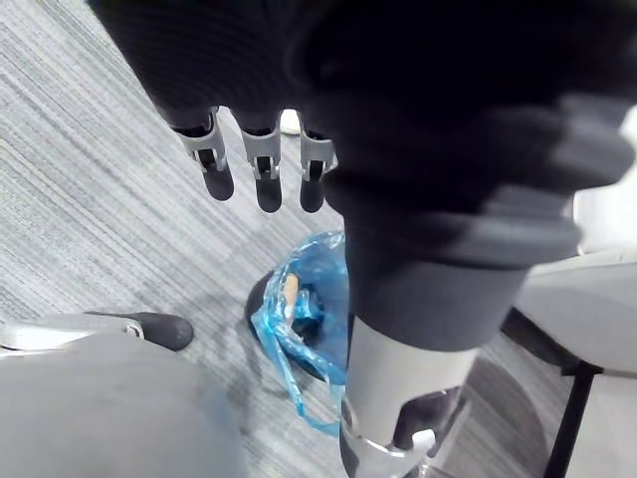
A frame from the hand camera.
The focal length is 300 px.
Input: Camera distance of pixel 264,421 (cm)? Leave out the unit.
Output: 57.2
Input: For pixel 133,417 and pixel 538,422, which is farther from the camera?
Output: pixel 538,422
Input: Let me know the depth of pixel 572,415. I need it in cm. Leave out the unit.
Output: 91.4
